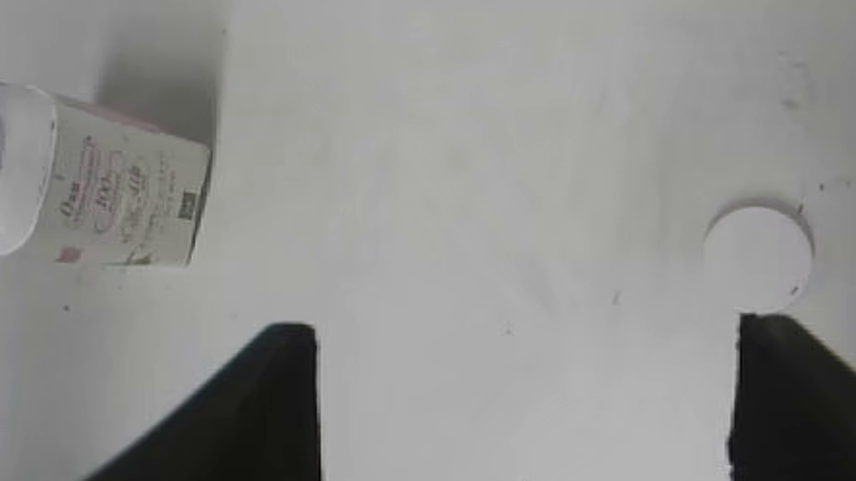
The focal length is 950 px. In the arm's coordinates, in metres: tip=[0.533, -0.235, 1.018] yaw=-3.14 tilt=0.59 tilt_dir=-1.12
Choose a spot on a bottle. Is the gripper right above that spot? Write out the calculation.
Bottle: pixel (31, 170)
Spot straight below the gripper: (695, 324)
Offset right in the image ≈ -0.202 m
Offset up in the image ≈ 0.052 m
Image right, in the arm's axes = (cos(yaw), sin(yaw)) = (cos(-3.14), sin(-3.14)) = (-1.000, -0.002)
Image up, in the arm's axes = (-sin(yaw), cos(yaw)) = (0.002, -1.000)
Move = offset right × image right + offset up × image up = -0.202 × (-1.000, -0.002) + 0.052 × (0.002, -1.000) = (0.202, -0.052) m
Target = tip + move = (0.533, -0.235) + (0.202, -0.052) = (0.735, -0.287) m
Length of the move = √(0.202² + (-0.052)²) = 0.209 m
Lined up (within 0.02 m)? 0.209 ≥ 0.02, so no
